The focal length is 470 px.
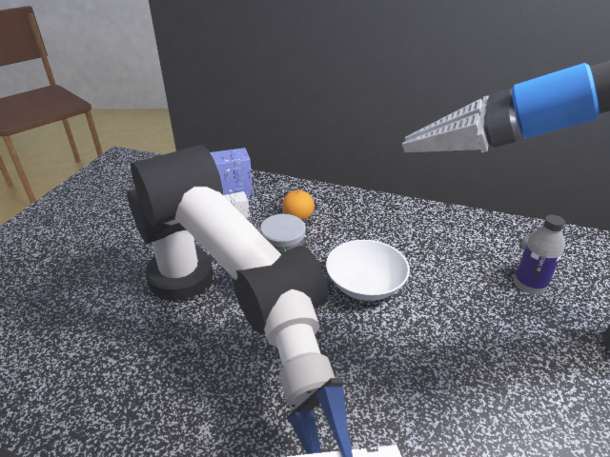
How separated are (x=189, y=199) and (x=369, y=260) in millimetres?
405

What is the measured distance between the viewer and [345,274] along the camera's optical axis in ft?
2.878

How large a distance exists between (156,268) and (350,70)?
771 millimetres

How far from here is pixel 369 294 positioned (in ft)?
2.553

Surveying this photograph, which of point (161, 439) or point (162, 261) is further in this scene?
point (162, 261)

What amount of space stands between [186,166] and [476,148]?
0.362 m

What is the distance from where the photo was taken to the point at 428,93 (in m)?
1.250

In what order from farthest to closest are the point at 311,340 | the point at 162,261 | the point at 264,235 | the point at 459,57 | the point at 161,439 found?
the point at 459,57
the point at 162,261
the point at 264,235
the point at 161,439
the point at 311,340

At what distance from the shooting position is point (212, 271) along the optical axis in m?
0.866

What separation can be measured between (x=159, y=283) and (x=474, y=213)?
2.248 feet

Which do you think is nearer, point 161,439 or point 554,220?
point 161,439

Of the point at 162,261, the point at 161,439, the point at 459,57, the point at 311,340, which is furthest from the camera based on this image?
the point at 459,57

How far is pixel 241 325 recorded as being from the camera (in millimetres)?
787

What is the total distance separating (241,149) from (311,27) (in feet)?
1.382

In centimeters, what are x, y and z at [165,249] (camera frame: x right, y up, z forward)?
(-23.6, -3.6, 78.9)

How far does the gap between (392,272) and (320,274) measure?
28.8cm

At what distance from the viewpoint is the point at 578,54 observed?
109.0 cm

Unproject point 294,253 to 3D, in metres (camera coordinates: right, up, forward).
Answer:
(-0.013, -0.034, 0.630)

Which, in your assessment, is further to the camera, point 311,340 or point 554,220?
point 554,220

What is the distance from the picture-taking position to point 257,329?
0.621m

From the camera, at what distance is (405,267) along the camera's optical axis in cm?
84.1

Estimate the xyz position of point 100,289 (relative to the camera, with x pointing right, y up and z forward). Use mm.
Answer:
(-373, -112, 853)

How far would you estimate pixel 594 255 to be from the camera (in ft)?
3.059
